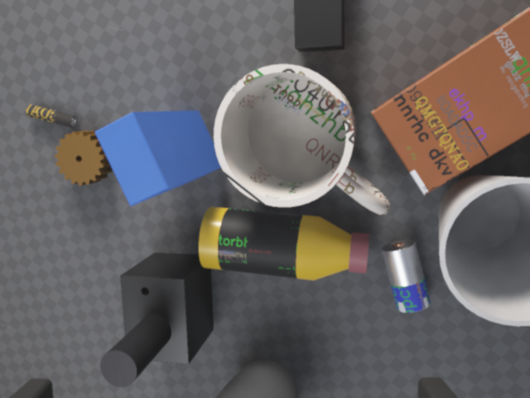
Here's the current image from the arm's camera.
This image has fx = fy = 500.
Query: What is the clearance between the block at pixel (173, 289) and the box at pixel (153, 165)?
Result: 0.065 m
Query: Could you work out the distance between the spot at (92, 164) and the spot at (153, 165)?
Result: 0.142 m
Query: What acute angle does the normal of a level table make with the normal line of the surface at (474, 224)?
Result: 0°
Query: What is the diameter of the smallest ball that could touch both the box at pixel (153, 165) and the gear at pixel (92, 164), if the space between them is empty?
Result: 0.056 m
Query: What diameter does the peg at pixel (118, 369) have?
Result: 0.026 m
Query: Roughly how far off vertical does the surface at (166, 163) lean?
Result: 0°
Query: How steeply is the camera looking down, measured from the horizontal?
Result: 74°
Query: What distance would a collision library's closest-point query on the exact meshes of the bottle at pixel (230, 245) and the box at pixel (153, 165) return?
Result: 0.025 m
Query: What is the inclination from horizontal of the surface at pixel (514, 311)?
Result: 83°
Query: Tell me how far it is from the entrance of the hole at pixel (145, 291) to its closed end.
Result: 0.005 m
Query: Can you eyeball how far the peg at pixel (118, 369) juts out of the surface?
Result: 0.059 m
